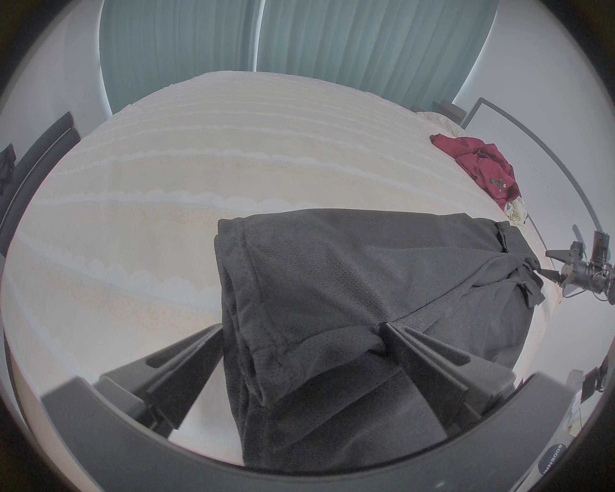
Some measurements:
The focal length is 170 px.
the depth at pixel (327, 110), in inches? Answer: 12.8 in
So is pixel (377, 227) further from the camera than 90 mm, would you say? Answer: yes
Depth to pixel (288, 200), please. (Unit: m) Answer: 0.143 m
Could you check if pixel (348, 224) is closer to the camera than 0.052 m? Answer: no
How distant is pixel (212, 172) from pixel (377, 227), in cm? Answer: 16.4 cm
